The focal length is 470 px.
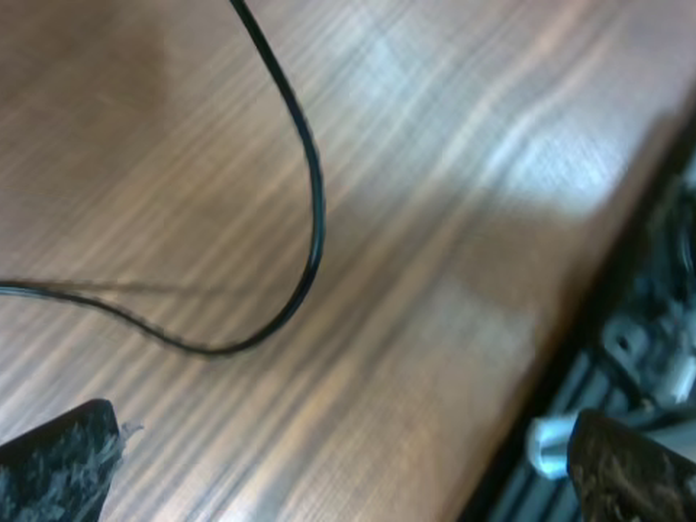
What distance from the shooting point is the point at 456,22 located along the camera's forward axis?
246mm

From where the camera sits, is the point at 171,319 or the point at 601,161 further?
the point at 601,161

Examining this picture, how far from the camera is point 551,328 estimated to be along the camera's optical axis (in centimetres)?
26.5

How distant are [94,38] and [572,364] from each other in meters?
0.27

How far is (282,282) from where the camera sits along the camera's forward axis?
20.7 cm

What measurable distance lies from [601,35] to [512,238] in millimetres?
146

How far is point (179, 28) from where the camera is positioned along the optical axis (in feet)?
0.64

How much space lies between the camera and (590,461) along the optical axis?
8.7 centimetres

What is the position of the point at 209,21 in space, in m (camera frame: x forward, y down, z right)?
(0.199, -0.102, -0.059)

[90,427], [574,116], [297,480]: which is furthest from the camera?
[574,116]

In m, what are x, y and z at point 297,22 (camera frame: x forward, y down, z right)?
(0.213, -0.108, -0.023)

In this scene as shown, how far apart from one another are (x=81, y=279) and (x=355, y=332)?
11.6 cm

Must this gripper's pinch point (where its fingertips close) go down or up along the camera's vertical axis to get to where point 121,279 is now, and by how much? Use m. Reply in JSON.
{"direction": "up", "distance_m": 0.027}

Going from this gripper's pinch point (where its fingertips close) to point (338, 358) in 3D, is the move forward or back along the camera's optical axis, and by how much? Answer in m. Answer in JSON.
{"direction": "forward", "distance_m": 0.121}

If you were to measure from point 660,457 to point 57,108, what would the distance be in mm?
209

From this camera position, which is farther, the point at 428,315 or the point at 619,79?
the point at 619,79

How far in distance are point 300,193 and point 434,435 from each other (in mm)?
136

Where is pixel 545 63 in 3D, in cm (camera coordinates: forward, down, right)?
(26.9, -11.4, 11.4)

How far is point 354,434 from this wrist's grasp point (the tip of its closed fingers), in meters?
0.13

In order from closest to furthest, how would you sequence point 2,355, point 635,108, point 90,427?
point 90,427
point 2,355
point 635,108

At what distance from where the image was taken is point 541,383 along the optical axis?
0.845 ft

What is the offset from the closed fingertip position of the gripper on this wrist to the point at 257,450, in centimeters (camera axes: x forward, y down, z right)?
(10.6, 4.7, -3.8)

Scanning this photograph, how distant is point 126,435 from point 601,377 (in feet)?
0.77

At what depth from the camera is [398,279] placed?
0.23 metres

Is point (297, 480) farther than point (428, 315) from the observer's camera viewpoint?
No

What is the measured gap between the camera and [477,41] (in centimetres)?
25.1

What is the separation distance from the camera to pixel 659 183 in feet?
0.97
